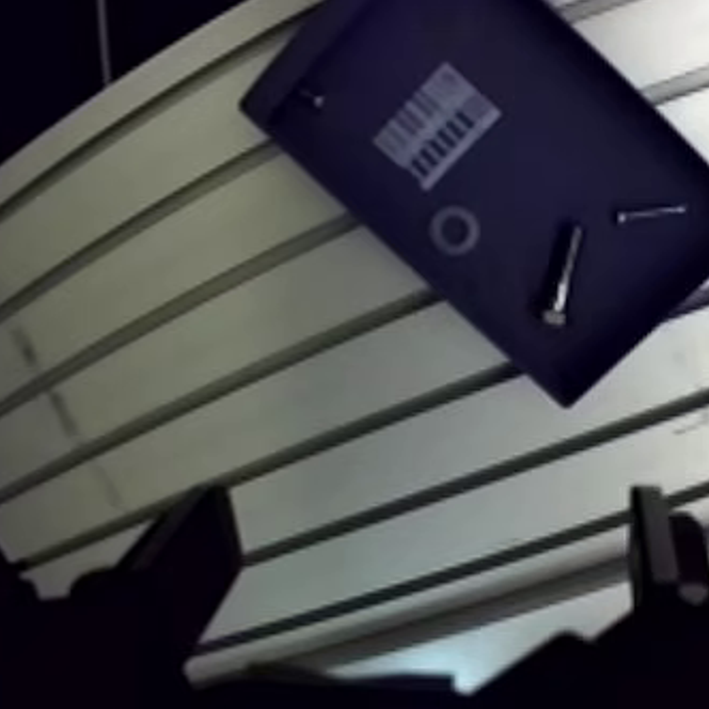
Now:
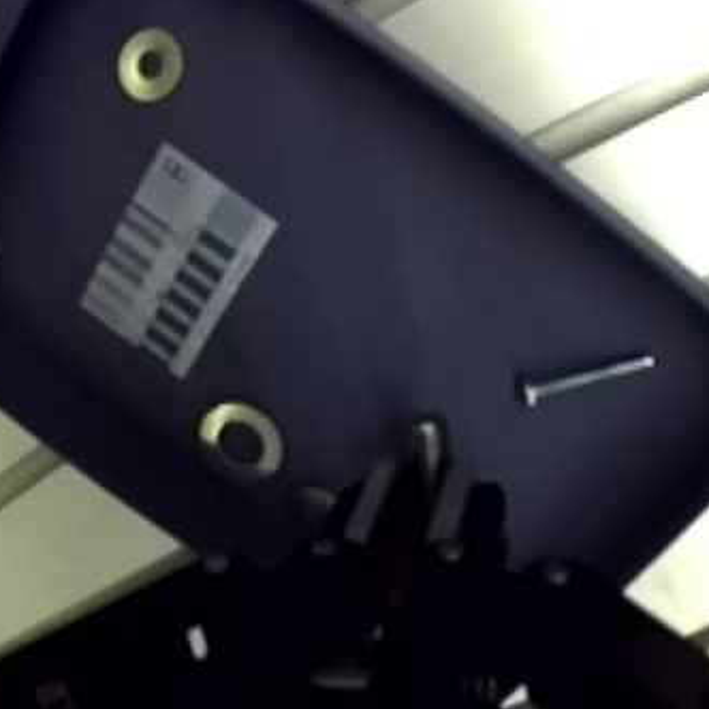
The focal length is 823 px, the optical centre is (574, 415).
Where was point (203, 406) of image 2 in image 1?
[437, 206]
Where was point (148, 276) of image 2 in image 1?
[420, 131]
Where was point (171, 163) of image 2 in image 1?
[447, 73]
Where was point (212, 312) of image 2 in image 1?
[453, 155]
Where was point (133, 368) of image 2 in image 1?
[398, 181]
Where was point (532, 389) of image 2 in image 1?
[622, 215]
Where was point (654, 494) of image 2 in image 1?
[678, 284]
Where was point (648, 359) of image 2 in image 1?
[681, 208]
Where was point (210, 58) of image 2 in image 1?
[479, 25]
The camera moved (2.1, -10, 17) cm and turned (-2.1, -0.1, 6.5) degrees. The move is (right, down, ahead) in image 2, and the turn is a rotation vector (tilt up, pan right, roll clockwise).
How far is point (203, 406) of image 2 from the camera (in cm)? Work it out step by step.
Match in image 1: (437, 206)
Lens distortion: too large to triangulate
Estimated depth ≈ 19.8 cm
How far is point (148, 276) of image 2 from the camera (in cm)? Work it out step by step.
Match in image 1: (420, 131)
Lens distortion: too large to triangulate
Estimated depth ≈ 18.2 cm
